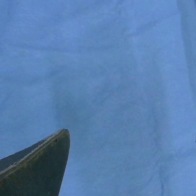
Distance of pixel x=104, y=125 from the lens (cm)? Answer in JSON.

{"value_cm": 30.0}

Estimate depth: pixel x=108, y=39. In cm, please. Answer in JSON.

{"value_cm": 32.1}

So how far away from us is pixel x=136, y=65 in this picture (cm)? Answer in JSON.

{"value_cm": 31.6}

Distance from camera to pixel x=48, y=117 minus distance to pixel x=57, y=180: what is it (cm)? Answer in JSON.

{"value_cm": 17.2}

